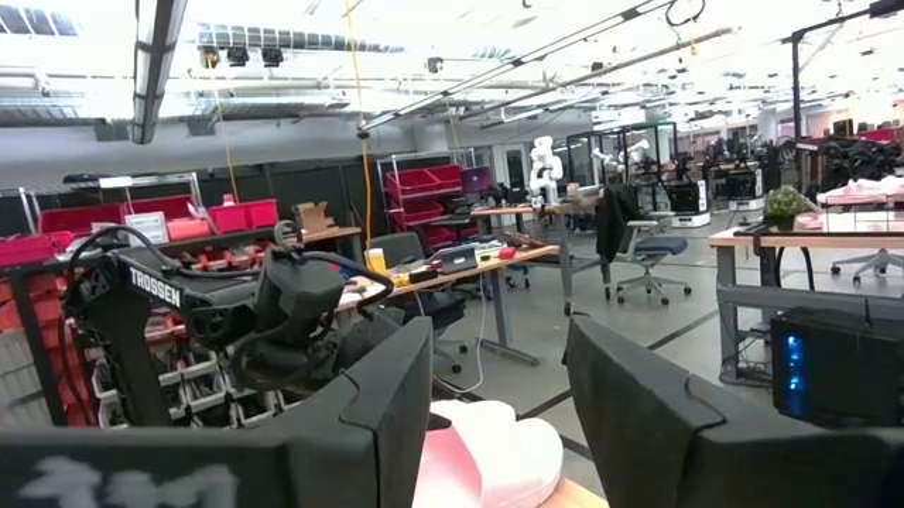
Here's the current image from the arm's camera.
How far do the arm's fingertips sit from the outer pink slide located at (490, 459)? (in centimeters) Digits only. 38.4
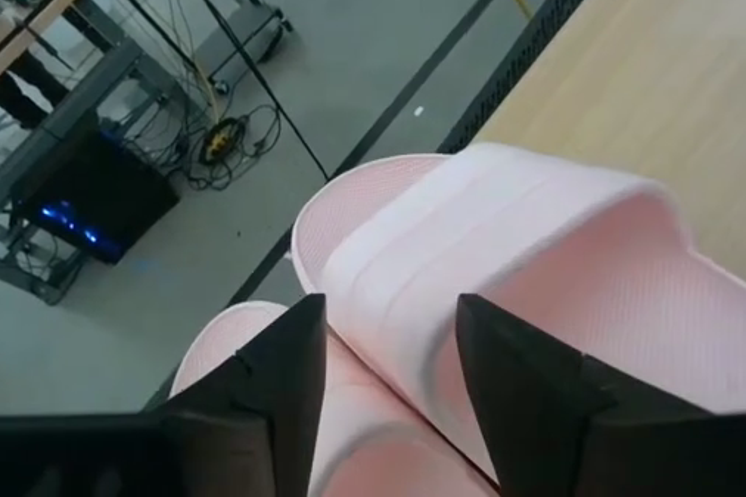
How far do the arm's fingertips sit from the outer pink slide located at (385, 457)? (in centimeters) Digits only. 4.3
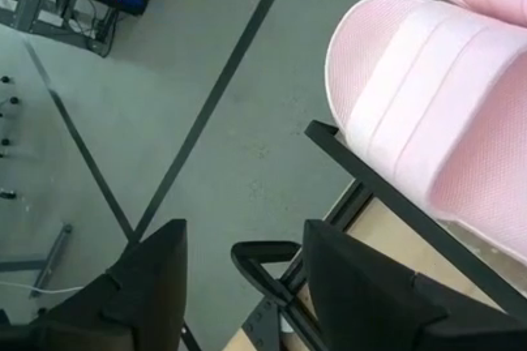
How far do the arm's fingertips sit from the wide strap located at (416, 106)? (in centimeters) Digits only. 14.3
